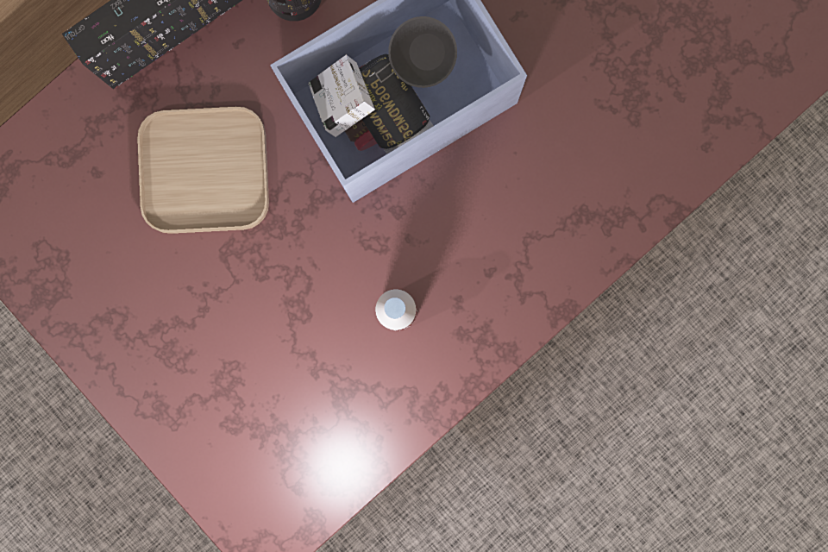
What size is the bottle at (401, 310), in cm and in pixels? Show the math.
Physical size ≈ 5.7 cm
Endpoints: (376, 310), (416, 310)
Size in the image = 416 − 376 = 40 px
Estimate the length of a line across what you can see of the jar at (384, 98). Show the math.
Physical size ≈ 12.9 cm
Endpoints: (363, 64), (410, 140)
Size in the image = √((410 − 363)² + (140 − 64)²) = 89 px
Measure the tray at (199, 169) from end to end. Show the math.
Physical size ≈ 19.9 cm
Endpoints: (139, 173), (267, 166)
Size in the image = √((267 − 139)² + (173 − 166)²) = 128 px
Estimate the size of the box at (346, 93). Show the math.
Physical size ≈ 7.7 cm
Endpoints: (317, 105), (365, 86)
Size in the image = √((365 − 317)² + (105 − 86)²) = 52 px
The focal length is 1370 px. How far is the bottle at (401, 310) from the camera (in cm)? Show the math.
Distance from the camera = focal length × physical size ÷ size in the image = 1370 × 5.7 ÷ 40 = 195.2 cm
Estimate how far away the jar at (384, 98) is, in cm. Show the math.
Distance from the camera = focal length × physical size ÷ size in the image = 1370 × 12.9 ÷ 89 = 198.6 cm
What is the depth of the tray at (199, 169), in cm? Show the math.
Distance from the camera = focal length × physical size ÷ size in the image = 1370 × 19.9 ÷ 128 = 213.0 cm
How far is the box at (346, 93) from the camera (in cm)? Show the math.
Distance from the camera = focal length × physical size ÷ size in the image = 1370 × 7.7 ÷ 52 = 202.9 cm
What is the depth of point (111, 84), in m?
2.116
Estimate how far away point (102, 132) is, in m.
2.142
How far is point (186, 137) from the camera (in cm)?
213.7
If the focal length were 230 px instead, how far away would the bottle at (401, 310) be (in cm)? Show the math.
Distance from the camera = focal length × physical size ÷ size in the image = 230 × 5.7 ÷ 40 = 32.8 cm
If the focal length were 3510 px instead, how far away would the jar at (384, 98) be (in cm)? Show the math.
Distance from the camera = focal length × physical size ÷ size in the image = 3510 × 12.9 ÷ 89 = 508.8 cm
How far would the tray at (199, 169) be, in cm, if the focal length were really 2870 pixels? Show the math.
Distance from the camera = focal length × physical size ÷ size in the image = 2870 × 19.9 ÷ 128 = 446.2 cm
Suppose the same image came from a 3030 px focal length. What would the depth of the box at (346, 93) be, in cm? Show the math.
Distance from the camera = focal length × physical size ÷ size in the image = 3030 × 7.7 ÷ 52 = 448.7 cm
